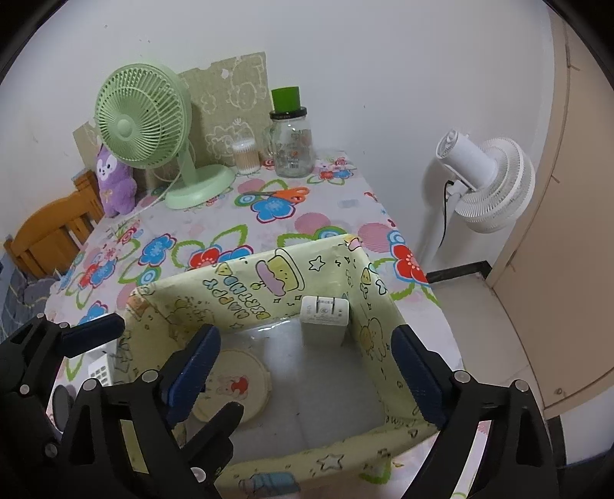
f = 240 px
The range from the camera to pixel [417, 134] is 21.2 in.
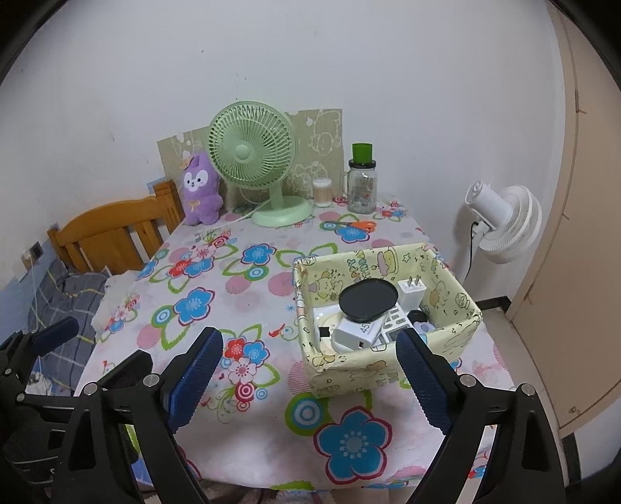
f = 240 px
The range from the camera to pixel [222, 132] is 17.1 in.
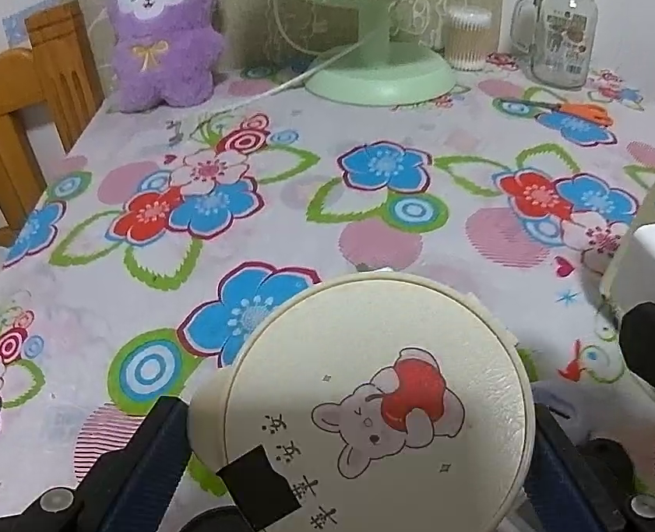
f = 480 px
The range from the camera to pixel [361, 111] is 18.1 in.
